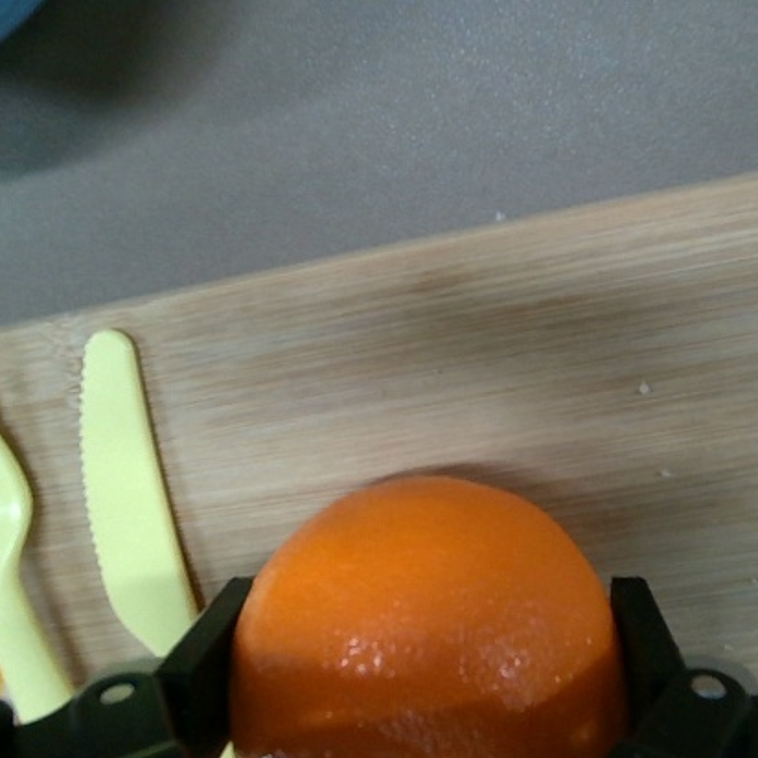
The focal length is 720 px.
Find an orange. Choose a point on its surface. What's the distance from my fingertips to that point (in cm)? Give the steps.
Where the fingertips would meet: pixel (437, 603), depth ≈ 16.4 cm
Orange: pixel (429, 624), depth ≈ 11.4 cm
Forward = object depth − fingertip depth = 11.4 − 16.4 = -5.0 cm
Right of the fingertips ≈ 0.2 cm
Down from the fingertips ≈ -1.6 cm
Straight-line distance = √(forward² + right² + down²) = √((-5.0)² + 0.2² + (-1.6)²) = 5.3 cm
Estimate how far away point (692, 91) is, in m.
0.150
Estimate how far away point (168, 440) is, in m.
0.164
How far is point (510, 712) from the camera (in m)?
0.109
